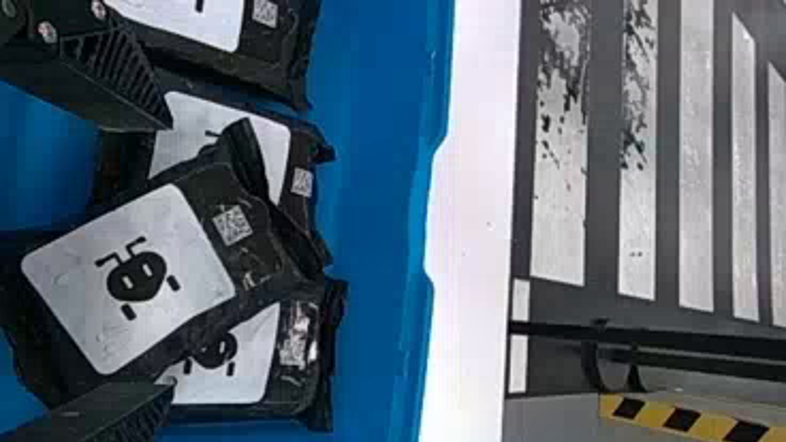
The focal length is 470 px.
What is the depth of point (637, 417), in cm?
189.7
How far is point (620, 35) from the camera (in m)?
2.31
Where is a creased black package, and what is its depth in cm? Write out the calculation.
Location: (107, 293)
Opposite edges: (104, 205), (175, 362)
Apparent span = √((175 − 104)² + (362 − 205)²) = 172 px
Real span ≈ 7.0 cm
Depth = focal length × real span ÷ apparent span = 470 × 7.0 ÷ 172 = 19.1 cm
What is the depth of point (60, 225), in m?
0.18
